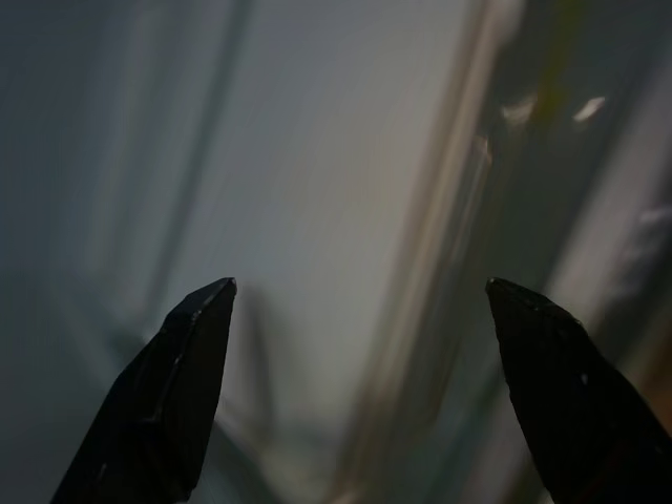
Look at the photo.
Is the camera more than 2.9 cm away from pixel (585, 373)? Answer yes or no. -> Yes.
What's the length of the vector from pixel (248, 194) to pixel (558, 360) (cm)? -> Approximately 9.4 cm.
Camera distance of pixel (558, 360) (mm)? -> Looks like 79 mm.
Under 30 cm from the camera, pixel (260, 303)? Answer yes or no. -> Yes.
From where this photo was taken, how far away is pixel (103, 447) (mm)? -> Approximately 63 mm.
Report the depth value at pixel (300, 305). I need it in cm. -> 11.9 cm.
